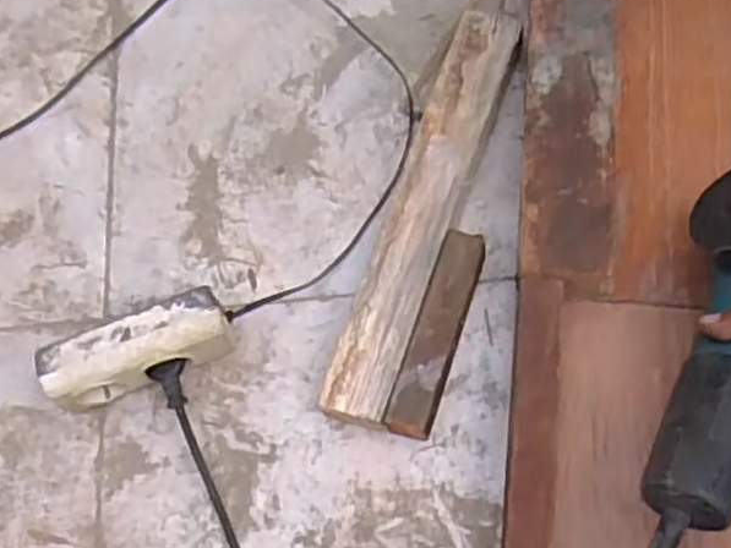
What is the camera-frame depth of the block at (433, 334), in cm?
67.3
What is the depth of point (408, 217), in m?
0.700
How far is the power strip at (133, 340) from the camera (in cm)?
66.8
